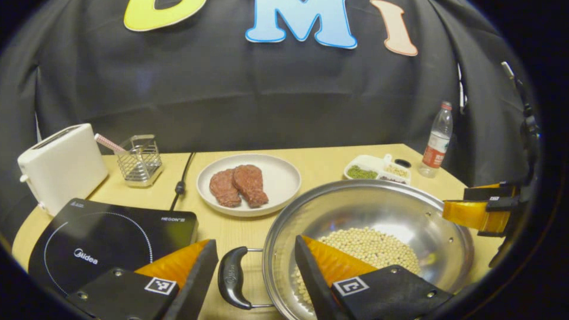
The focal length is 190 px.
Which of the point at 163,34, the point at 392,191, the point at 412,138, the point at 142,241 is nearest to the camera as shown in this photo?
the point at 142,241

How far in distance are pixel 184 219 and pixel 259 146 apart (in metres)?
0.42

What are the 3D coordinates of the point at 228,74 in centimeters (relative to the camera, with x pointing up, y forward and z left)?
(27.7, 47.3, 15.5)

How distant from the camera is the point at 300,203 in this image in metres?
0.23

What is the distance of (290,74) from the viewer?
0.51 meters

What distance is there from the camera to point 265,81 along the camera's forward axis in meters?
0.51

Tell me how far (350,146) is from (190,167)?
1.685 ft

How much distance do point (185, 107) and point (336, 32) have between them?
56.1 centimetres

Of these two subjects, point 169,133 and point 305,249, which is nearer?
point 305,249

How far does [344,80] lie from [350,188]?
454mm

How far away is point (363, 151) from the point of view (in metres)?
0.59

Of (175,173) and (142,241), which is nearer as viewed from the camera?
(142,241)

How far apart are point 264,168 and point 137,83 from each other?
488 mm

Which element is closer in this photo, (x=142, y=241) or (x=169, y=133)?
(x=142, y=241)

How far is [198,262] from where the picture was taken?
10.5 cm

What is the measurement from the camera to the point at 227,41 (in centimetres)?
42.0

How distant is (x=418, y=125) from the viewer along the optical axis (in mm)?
710

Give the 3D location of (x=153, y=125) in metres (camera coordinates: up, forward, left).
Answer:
(0.123, 0.485, 0.413)

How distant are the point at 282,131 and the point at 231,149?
176 mm

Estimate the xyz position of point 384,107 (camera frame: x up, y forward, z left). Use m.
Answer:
(0.215, 0.627, -0.389)

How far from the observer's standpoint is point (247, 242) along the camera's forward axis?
0.854ft

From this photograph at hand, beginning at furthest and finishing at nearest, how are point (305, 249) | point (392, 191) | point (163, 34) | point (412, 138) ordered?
point (412, 138) → point (163, 34) → point (392, 191) → point (305, 249)

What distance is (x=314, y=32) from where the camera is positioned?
459 mm
